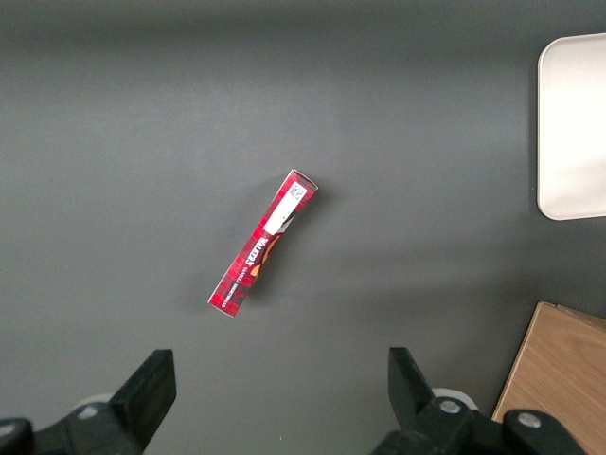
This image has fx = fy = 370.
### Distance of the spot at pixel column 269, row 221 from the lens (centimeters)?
I'd say 48.3 centimeters.

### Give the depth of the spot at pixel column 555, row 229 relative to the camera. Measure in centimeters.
The camera is 56.6 centimeters from the spot at pixel column 555, row 229.

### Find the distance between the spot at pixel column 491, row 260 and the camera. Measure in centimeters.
I'd say 56.9 centimeters.

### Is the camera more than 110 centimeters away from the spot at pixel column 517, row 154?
no

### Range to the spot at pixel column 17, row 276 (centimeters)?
The camera is 56.4 centimeters from the spot at pixel column 17, row 276.

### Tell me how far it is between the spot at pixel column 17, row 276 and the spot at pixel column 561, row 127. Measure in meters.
Around 0.855 meters.

